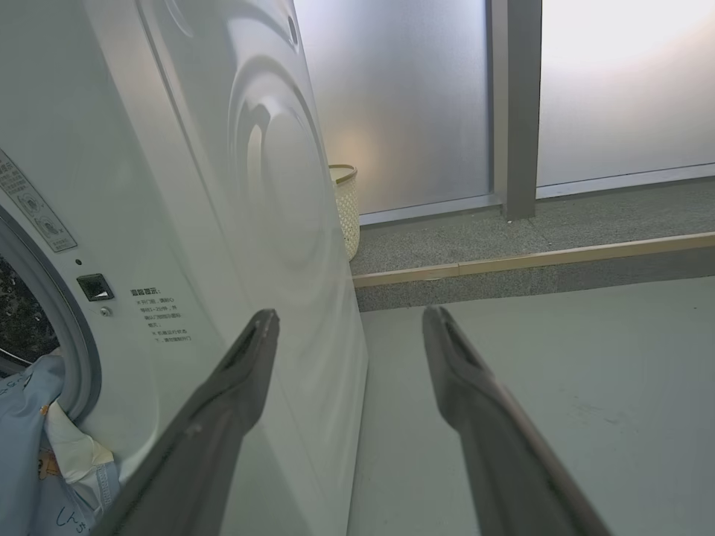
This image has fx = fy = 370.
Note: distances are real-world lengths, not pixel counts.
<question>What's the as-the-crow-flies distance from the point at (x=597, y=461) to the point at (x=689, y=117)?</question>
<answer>About 105.4 centimeters</answer>
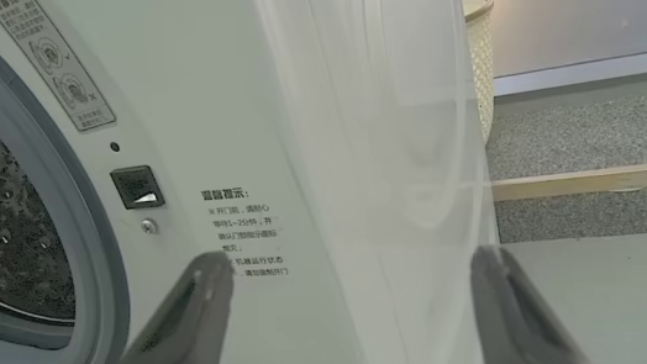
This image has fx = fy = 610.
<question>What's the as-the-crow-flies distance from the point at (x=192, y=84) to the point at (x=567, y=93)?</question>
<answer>About 103.4 centimeters</answer>
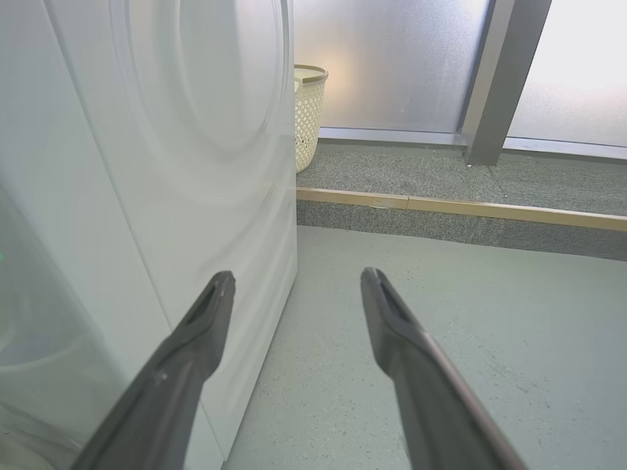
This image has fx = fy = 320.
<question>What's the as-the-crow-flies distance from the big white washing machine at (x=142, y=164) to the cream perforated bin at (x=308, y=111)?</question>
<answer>About 68.2 centimeters</answer>
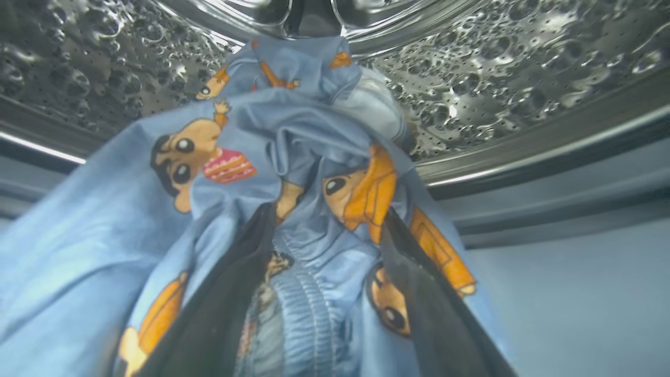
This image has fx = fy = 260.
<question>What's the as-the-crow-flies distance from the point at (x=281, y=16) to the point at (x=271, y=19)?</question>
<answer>About 1.3 centimeters</answer>
